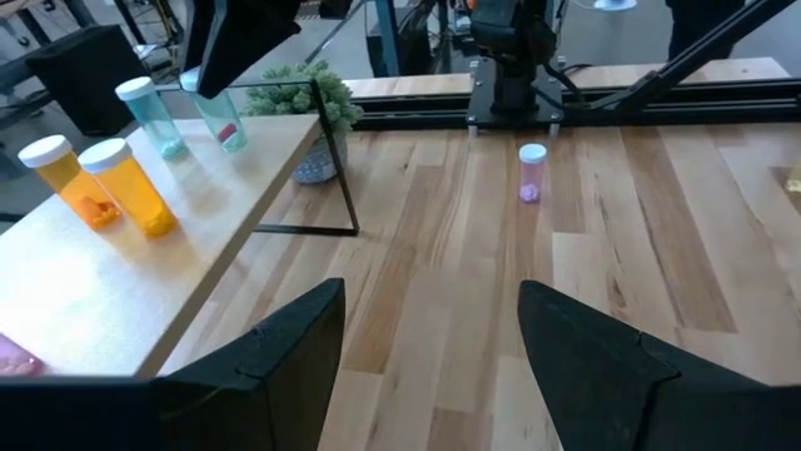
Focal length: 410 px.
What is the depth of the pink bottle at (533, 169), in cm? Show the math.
Real size: about 6.4 cm
Edge pixels: (533, 144), (533, 202)
Size in pixels = 202 - 144 = 58 px
Distance from the camera = focal length * real size / size in pixels = 410 * 6.4 / 58 = 45.2 cm
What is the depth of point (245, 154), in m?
0.326
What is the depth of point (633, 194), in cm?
42.7
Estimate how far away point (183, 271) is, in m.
0.235
